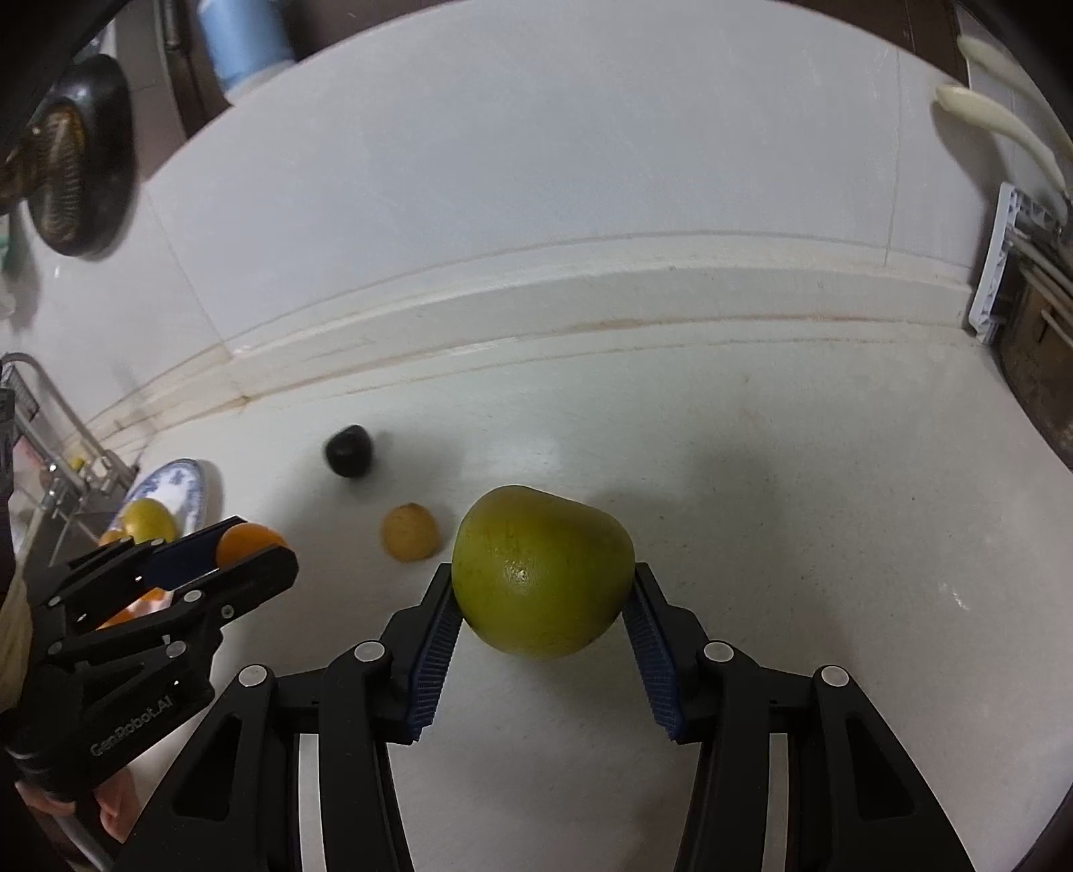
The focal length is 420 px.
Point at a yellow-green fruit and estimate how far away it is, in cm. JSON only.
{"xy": [542, 567], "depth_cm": 8.9}
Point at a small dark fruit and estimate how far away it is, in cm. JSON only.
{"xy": [348, 452], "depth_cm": 21.0}
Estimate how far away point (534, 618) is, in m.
0.090
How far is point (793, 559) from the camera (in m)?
0.150
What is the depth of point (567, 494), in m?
0.193
